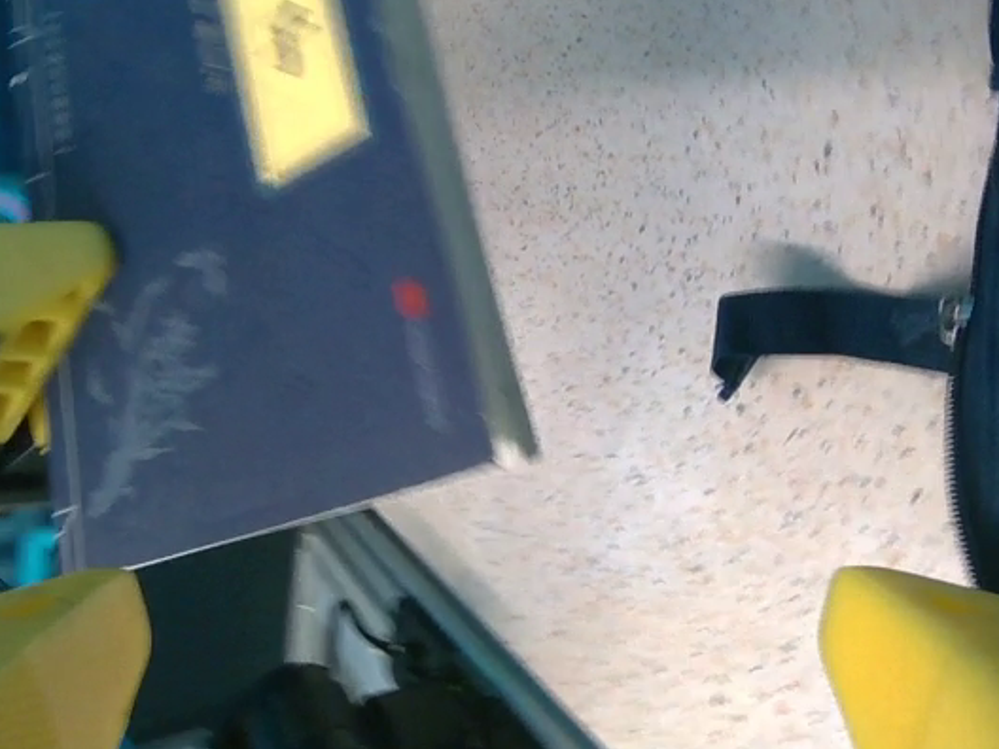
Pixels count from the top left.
Operator: Does the black backpack strap located at column 873, row 326 lie left or right of the jaws?
Robot: right
Operator: Does the book located at column 292, row 358 lie left or right of the jaws?
Robot: left
Operator: how far do I still have to push forward to be even with the black backpack strap located at column 873, row 326
Answer in inches. Leave out the unit.
Robot: 6.2
Operator: How far must I push the gripper forward so the fingertips line up with the book located at column 292, row 358? Answer in inches. Leave out the unit.
Robot: 3.1
